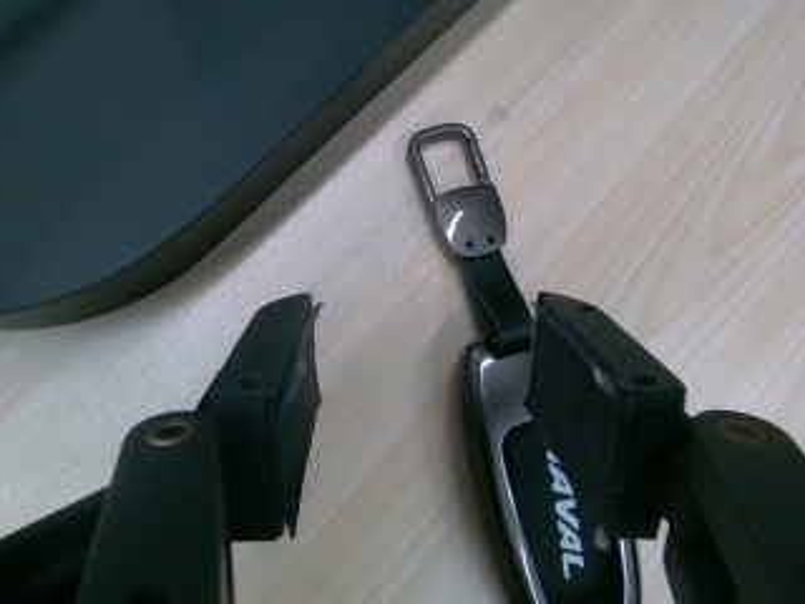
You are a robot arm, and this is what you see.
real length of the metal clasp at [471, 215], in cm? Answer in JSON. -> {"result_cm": 4.2}
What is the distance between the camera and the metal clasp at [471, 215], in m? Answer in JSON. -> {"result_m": 0.158}
